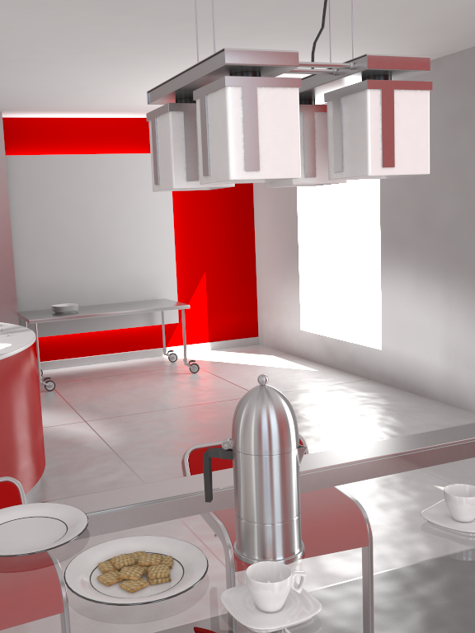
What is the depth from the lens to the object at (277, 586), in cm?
98.5
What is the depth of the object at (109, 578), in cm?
109.1
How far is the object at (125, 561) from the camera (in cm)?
113.0
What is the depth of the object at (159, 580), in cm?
108.7
